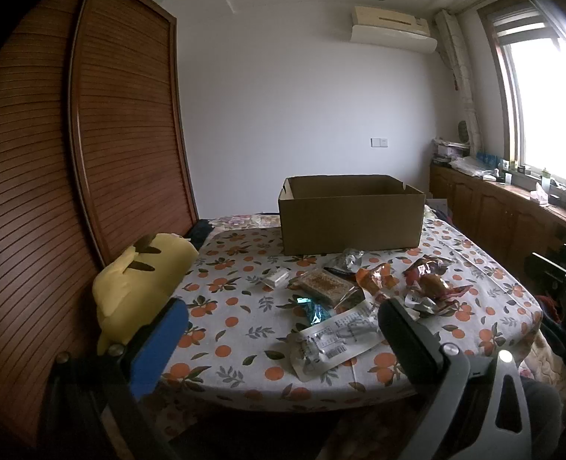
**Question:** Which would the camera see as farther away: point [248, 141] or the snacks at [376, 277]? Answer in a sentence.
**Answer:** Of the pair point [248, 141] and the snacks at [376, 277], the one farther out is point [248, 141].

**Question:** depth from camera for point [218, 78]
I need it in millimeters. No need to be exact. Tell me briefly.
**Answer:** The distance between the lens and point [218, 78] is 1798 mm.

**Question:** The snacks at [376, 277] is how far from the bed at [249, 346]? I need it in millimeters. No need to be exact. Answer in a sentence.
**Answer:** The actual distance between the bed at [249, 346] and the snacks at [376, 277] is close to 223 mm.

**Question:** Distance of the cardboard box at [351, 216] from the lens? I need it in millimeters. No need to be exact. Answer in a sentence.
**Answer:** The estimated depth of the cardboard box at [351, 216] from the camera is 435 mm.

**Question:** For this photo, is the bed at [249, 346] or point [346, 60] closer to the camera? Answer in a sentence.
**Answer:** Between point [346, 60] and the bed at [249, 346], the nearer to the camera turns out to be the bed at [249, 346].

**Question:** Tell me the distance from the camera to point [144, 336]. I need it in millimeters. No need to be exact. Tell me briefly.
**Answer:** The distance between the lens and point [144, 336] is 73 mm.

**Question:** Estimate the camera's range to point [152, 301]. I need it in millimeters. No need to be exact. Answer in a sentence.
**Answer:** In this image, the depth of point [152, 301] is roughly 488 mm.

**Question:** How far is point [355, 101] from me, looking through this camera? I need it in millimeters. No need to be exact. Tell me briefly.
**Answer:** The distance from the camera to point [355, 101] is 1828 mm.

